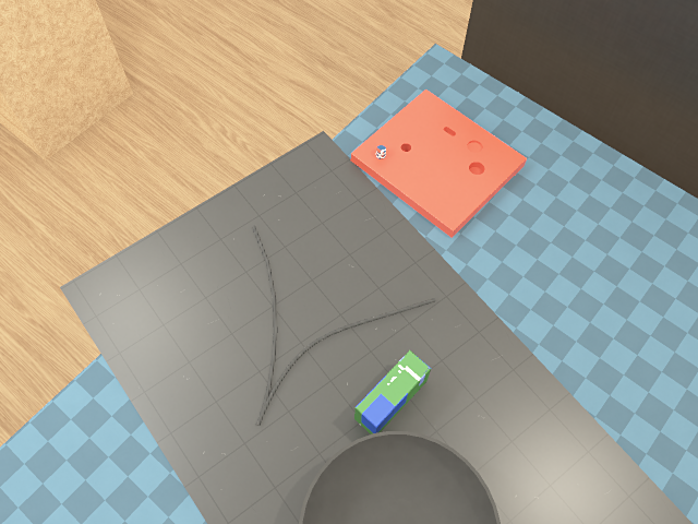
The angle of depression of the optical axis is 62°.
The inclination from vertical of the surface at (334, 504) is 52°.
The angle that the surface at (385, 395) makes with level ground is 0°.
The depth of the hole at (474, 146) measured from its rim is 0.4 cm.
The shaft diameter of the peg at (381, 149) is 1.1 cm.
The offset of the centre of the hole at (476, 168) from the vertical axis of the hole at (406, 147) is 8.4 cm.
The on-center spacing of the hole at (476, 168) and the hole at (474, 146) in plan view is 3.1 cm.
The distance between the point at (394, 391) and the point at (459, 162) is 29.1 cm.
